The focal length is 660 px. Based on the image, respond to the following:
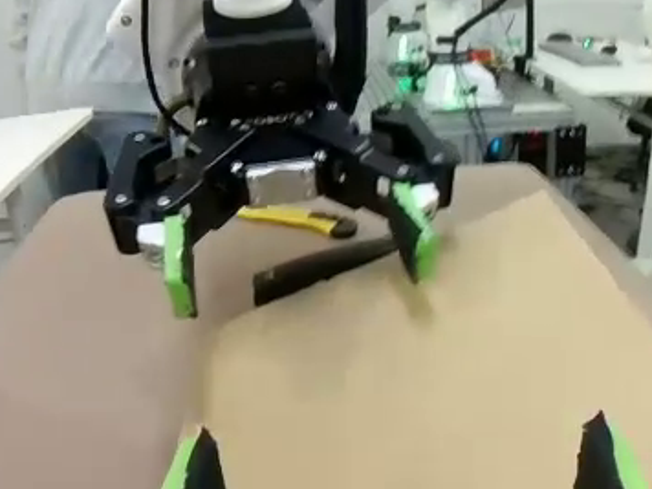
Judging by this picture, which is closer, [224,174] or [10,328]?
[224,174]

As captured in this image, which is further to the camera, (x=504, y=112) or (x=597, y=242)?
(x=504, y=112)

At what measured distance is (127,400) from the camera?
1.366 ft

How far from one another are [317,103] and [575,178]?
158.2 centimetres

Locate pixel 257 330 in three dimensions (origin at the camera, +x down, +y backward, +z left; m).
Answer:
(0.042, -0.321, 0.034)

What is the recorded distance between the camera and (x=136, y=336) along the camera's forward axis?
48.6 cm

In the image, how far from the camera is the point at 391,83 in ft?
6.649

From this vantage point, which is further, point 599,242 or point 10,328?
point 599,242

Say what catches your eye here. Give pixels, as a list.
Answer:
- flat brown lid (447, 414)

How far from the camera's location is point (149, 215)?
0.268 m

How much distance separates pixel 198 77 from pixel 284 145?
2.54 inches

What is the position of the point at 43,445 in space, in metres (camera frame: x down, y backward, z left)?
(0.124, -0.375, 0.176)

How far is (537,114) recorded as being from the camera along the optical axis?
166.4 centimetres

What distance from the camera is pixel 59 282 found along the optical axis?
0.573 m

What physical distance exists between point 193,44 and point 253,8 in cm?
5.1

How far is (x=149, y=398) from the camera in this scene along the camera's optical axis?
417 mm

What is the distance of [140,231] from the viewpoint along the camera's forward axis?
0.261 metres

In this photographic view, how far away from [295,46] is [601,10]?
338.2 centimetres
